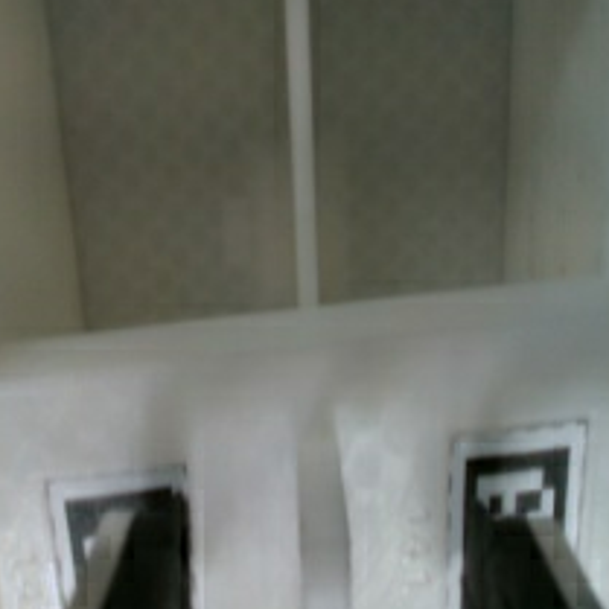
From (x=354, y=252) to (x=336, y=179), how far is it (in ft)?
0.04

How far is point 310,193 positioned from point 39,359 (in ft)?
0.24

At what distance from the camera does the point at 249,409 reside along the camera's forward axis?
0.08 m

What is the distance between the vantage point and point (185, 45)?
12.1 centimetres

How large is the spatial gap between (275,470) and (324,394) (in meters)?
0.01

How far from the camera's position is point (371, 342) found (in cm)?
8.2

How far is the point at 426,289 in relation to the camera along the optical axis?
13.8 cm

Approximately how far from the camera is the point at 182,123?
4.92 inches

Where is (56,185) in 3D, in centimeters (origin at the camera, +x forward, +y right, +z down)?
(12.0, -6.5, -1.8)

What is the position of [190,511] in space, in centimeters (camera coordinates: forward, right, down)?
(8.6, -2.1, 2.2)

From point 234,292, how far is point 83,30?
55mm

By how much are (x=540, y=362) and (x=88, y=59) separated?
114mm

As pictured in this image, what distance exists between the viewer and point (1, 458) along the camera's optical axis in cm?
8.3

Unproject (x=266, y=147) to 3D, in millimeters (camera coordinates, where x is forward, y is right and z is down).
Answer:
(128, -11, -25)

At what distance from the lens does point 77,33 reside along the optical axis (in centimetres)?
11.9

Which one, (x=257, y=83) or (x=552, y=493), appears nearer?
(x=552, y=493)

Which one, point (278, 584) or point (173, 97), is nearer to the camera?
point (278, 584)

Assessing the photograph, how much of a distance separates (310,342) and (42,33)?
0.09 meters

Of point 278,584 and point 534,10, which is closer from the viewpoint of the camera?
point 278,584

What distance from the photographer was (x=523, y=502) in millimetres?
88

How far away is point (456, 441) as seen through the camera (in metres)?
0.09
